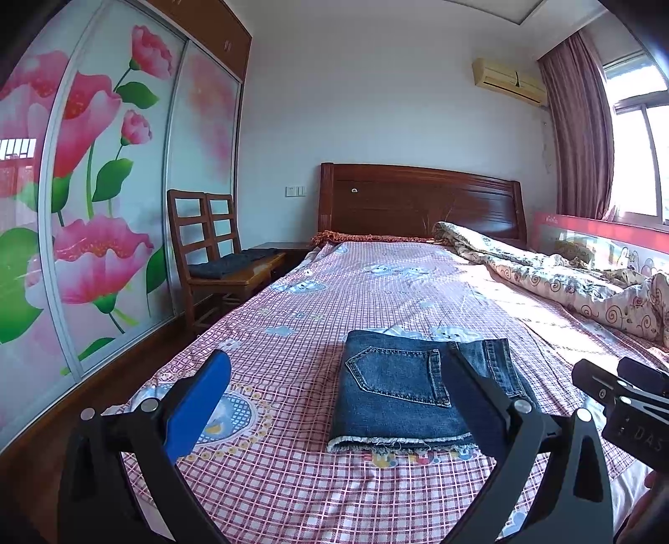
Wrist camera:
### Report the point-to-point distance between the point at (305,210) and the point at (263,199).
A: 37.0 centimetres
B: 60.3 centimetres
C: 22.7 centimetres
A

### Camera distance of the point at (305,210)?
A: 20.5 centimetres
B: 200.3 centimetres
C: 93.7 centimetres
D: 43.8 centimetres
B

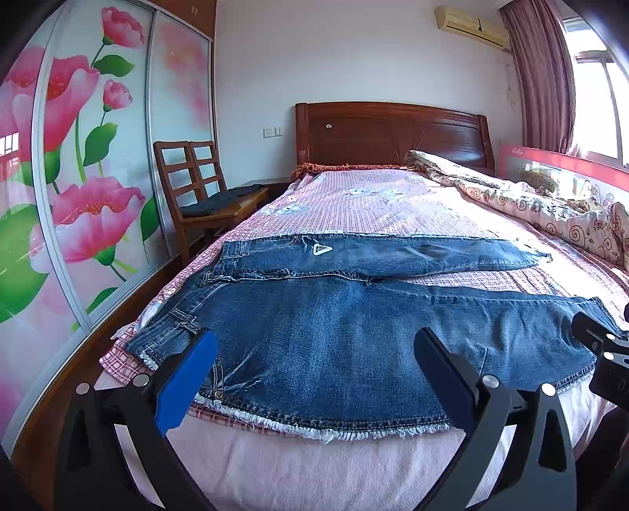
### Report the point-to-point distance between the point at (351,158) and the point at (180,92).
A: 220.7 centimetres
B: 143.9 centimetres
B

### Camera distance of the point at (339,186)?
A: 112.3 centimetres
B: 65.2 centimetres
A

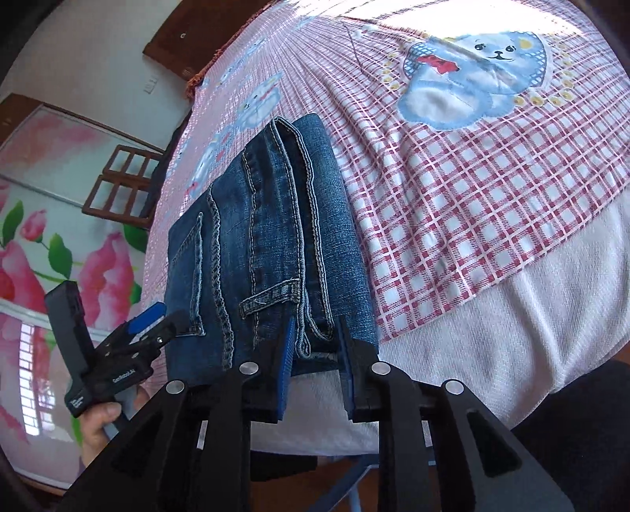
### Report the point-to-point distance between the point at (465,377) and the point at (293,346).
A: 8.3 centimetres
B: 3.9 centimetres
A

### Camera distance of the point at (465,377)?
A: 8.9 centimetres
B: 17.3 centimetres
A

